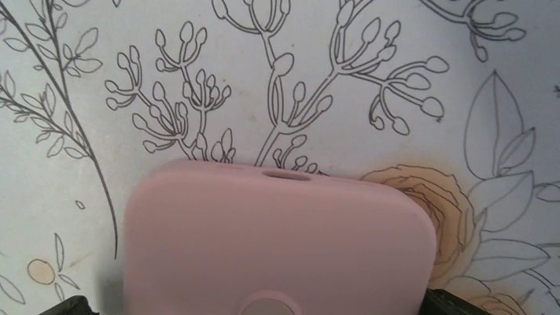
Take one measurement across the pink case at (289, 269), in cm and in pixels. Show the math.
True size ~ 7.5 cm
Opposite edges: (125, 269), (430, 269)
Apparent size = 430 - 125 = 305 px
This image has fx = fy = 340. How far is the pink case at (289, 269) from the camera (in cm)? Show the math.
Distance from the camera = focal length * true size / apparent size = 340 * 7.5 / 305 = 8.4 cm
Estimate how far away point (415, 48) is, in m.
0.078
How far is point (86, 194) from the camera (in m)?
0.092
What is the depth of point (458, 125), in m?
0.082
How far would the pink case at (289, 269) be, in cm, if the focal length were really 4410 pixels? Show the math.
Distance from the camera = focal length * true size / apparent size = 4410 * 7.5 / 305 = 108.4 cm
